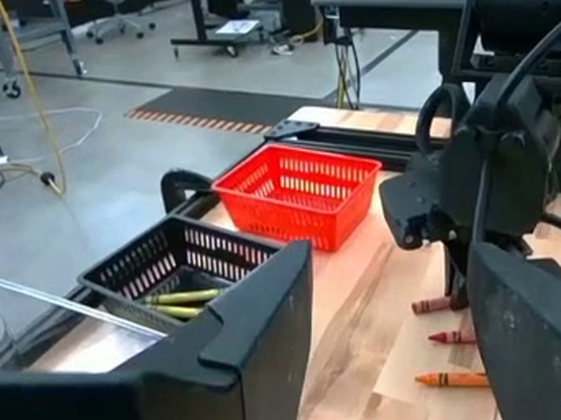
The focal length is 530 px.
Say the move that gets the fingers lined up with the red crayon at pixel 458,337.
Right by 79 mm, down by 210 mm
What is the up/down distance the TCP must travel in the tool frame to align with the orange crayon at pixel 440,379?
Down by 217 mm
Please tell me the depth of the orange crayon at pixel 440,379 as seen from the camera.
Around 384 mm
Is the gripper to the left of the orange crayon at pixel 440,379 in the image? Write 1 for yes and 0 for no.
1
